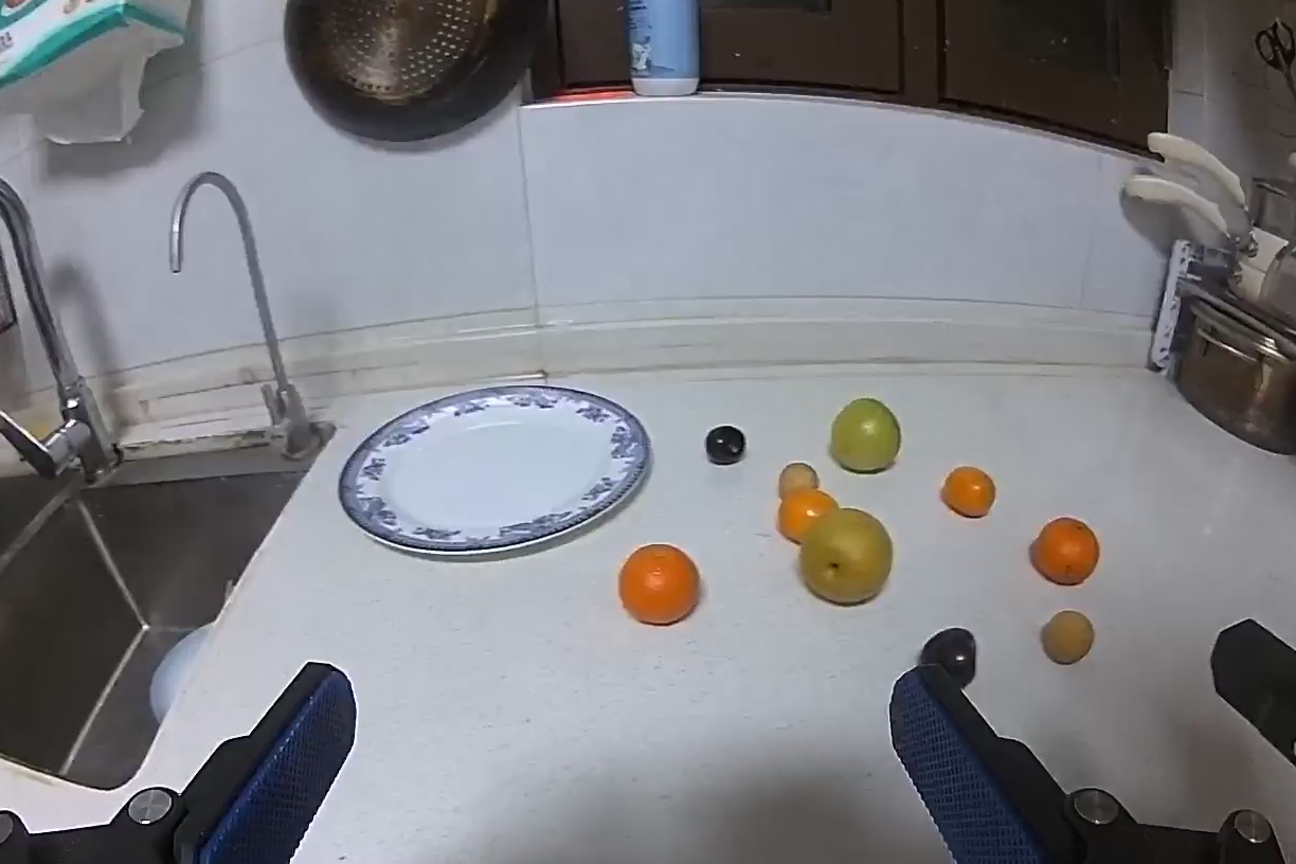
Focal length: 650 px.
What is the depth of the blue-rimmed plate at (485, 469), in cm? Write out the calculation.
Real size ≈ 21.9 cm
Opposite edges: (340, 499), (647, 439)
Apparent size = √((647 - 340)² + (499 - 439)²) = 313 px
Depth = focal length × real size / apparent size = 650 × 21.9 / 313 = 45.5 cm
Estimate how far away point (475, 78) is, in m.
0.437
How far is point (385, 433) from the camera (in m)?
0.497
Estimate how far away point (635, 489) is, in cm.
43.3
